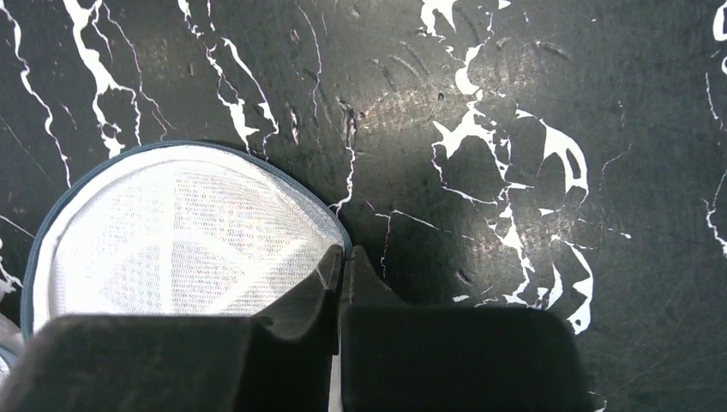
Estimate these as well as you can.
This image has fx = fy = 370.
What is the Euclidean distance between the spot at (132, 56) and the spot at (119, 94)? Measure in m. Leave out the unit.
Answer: 0.02
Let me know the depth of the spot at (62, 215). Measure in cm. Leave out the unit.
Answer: 17
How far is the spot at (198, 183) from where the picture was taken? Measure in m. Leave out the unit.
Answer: 0.16
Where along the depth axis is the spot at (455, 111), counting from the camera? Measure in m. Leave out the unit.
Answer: 0.14
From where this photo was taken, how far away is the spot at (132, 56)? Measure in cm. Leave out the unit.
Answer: 16
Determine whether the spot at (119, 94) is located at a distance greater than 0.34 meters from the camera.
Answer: no
